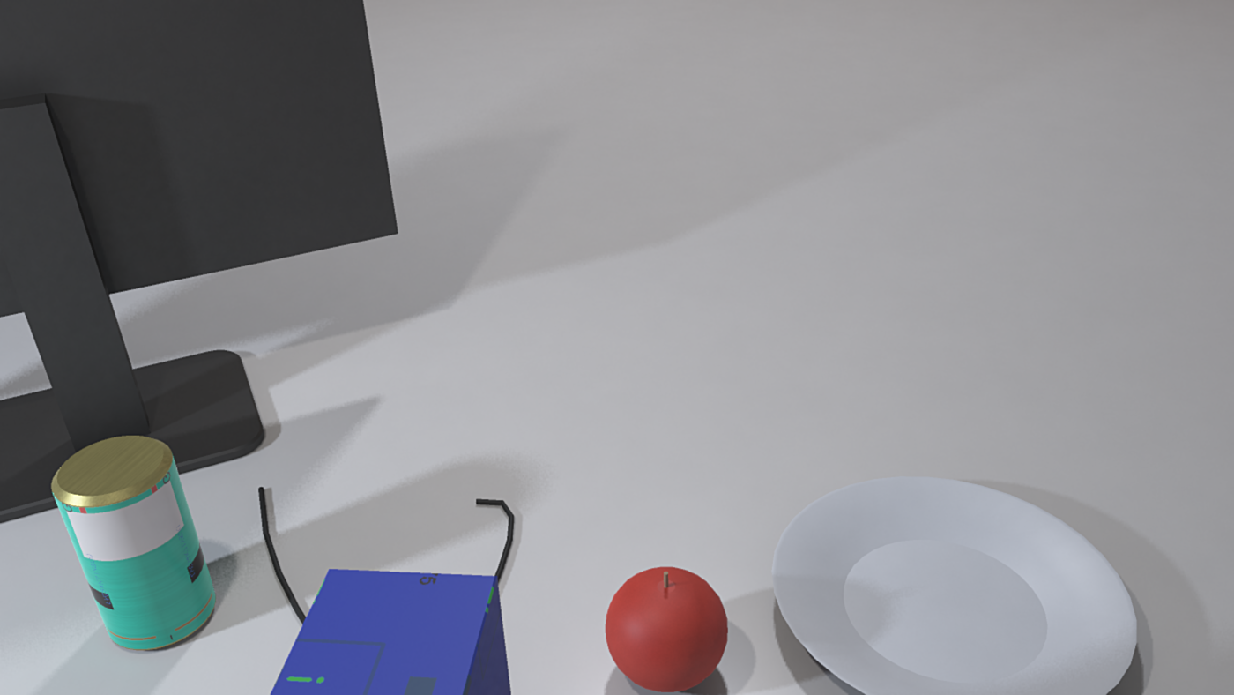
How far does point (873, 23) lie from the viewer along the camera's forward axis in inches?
75.33

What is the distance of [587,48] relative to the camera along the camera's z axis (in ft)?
5.98

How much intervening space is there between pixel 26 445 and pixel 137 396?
101 mm

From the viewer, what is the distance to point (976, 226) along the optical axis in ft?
3.75

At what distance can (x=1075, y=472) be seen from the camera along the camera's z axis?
2.519 ft

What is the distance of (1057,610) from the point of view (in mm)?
641

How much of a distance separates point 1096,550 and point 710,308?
0.43 meters

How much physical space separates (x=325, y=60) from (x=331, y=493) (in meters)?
0.33

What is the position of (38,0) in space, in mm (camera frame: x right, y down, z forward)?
(-382, -229, 684)

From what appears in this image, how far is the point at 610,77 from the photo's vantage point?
5.474 ft

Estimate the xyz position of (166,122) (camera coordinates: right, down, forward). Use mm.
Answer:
(-328, -164, 753)

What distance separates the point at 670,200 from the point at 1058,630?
2.369 ft

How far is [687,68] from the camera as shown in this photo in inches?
66.86

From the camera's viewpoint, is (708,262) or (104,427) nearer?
(104,427)

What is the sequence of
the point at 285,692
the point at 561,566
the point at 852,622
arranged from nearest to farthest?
the point at 285,692 → the point at 852,622 → the point at 561,566

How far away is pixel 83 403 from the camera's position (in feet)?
2.60

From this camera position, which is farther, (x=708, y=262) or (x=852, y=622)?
(x=708, y=262)
